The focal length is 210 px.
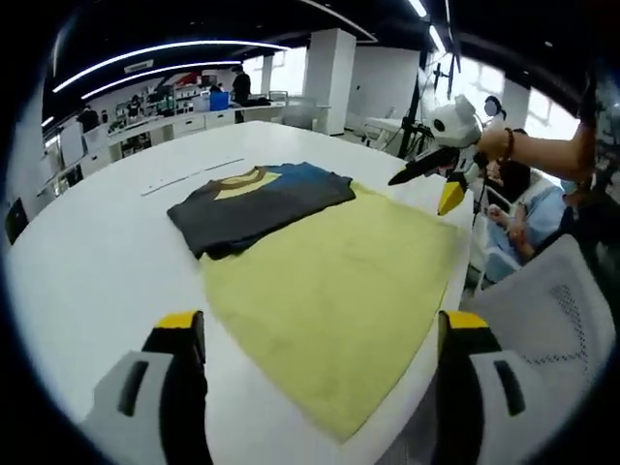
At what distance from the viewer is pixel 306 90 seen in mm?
3939

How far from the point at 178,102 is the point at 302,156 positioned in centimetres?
579.1

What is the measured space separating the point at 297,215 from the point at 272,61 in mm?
6607

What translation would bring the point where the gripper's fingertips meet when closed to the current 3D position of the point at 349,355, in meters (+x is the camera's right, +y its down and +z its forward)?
(0.028, 0.058, 0.025)

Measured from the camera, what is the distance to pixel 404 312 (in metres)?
0.188

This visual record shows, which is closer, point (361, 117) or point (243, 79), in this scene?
point (243, 79)

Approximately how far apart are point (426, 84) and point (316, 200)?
690 mm

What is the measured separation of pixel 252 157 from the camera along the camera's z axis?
0.516 meters

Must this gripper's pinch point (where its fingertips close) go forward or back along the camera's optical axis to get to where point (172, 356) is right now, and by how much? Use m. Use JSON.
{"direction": "back", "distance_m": 0.074}

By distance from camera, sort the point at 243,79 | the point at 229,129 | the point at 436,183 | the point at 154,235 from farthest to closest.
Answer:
the point at 243,79 → the point at 229,129 → the point at 436,183 → the point at 154,235

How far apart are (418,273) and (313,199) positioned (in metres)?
0.208

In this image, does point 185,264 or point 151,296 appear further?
point 185,264

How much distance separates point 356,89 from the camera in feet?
13.721

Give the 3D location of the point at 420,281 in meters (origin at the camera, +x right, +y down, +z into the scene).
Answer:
(0.124, 0.064, 0.223)

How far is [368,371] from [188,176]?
500 millimetres

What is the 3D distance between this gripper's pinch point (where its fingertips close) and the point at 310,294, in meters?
0.076

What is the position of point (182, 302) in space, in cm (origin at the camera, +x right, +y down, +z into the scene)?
(-14.1, 7.6, 16.6)

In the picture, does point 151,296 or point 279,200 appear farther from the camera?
point 279,200

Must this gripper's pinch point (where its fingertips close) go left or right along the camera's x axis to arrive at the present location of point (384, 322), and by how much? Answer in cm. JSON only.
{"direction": "right", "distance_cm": 6.5}

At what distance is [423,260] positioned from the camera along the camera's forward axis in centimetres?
25.3

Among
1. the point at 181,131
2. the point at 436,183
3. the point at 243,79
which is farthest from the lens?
the point at 243,79

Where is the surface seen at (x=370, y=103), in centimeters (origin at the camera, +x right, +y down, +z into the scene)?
(122.5, -302.4, 415.8)

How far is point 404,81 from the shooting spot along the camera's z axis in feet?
11.254

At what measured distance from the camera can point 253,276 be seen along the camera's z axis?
20.7 cm

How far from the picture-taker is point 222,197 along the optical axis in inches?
12.93

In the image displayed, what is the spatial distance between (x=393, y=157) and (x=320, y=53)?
14.492 ft

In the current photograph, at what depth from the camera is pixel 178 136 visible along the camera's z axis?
1664 millimetres
